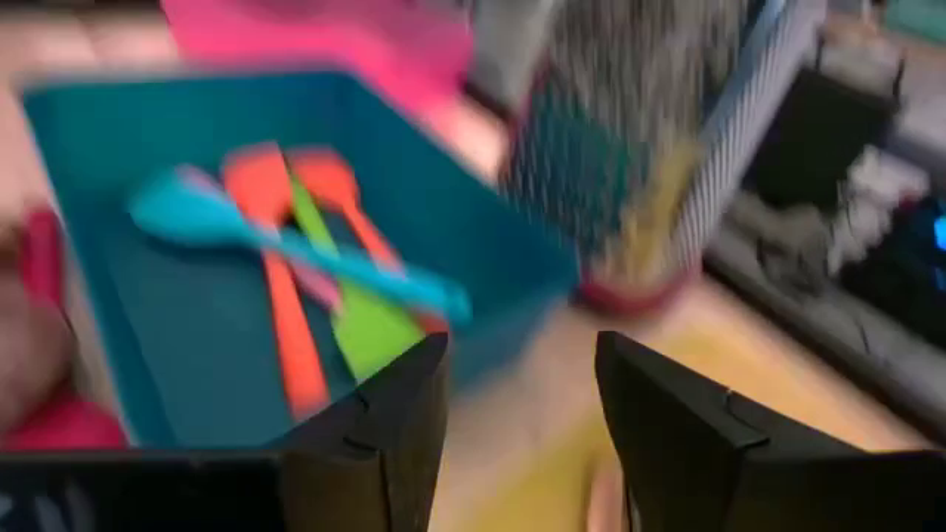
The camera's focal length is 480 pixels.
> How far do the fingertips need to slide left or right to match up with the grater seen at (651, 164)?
Right 7.9 centimetres.
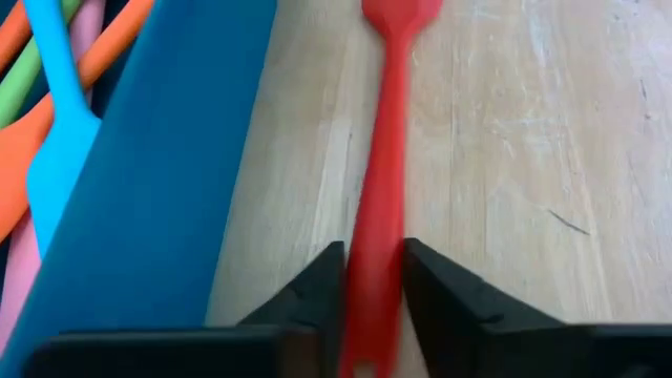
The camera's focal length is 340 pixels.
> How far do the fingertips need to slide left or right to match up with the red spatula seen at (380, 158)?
Right 0.3 centimetres.
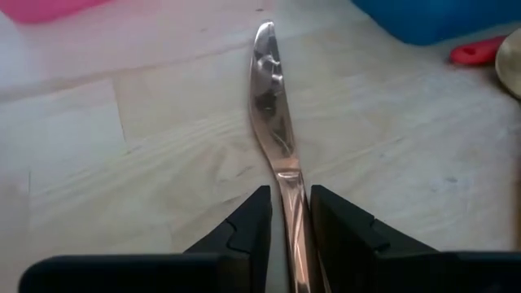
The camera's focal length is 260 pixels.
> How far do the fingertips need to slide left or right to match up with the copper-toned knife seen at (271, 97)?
Left 0.6 centimetres.
